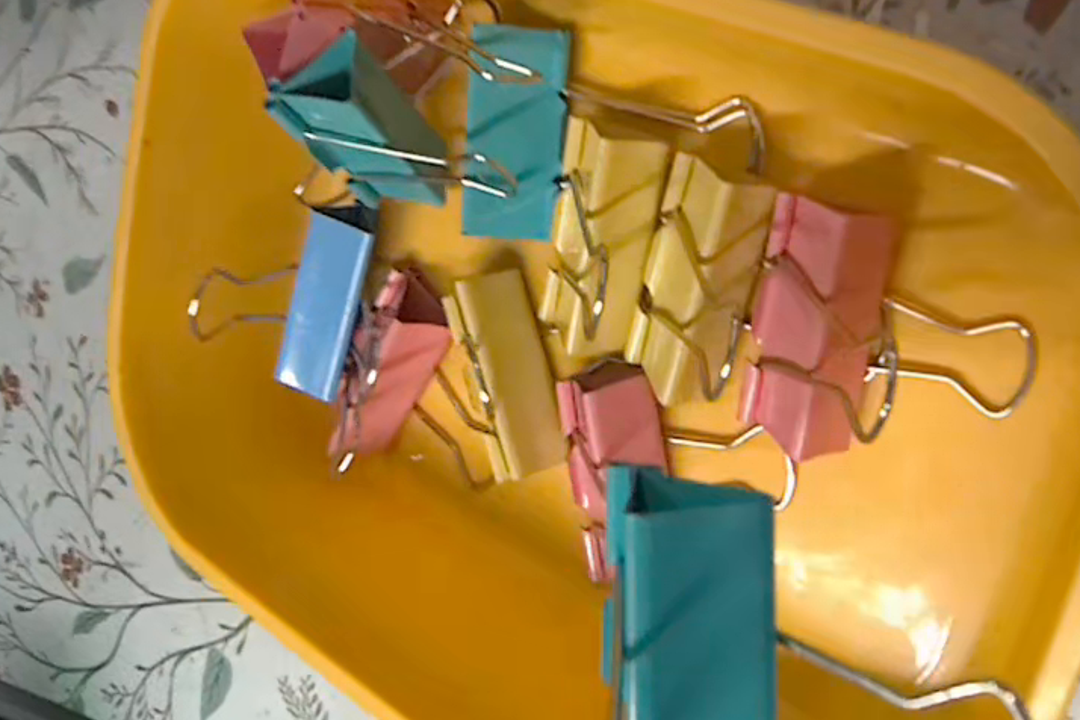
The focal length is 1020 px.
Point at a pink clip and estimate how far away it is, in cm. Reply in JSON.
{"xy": [404, 333], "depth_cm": 27.7}
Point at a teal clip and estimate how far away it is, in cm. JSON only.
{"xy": [525, 100], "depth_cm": 25.8}
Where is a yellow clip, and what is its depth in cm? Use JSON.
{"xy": [495, 313], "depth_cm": 26.4}
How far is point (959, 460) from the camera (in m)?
0.221
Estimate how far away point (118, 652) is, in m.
0.405
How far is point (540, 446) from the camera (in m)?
0.263
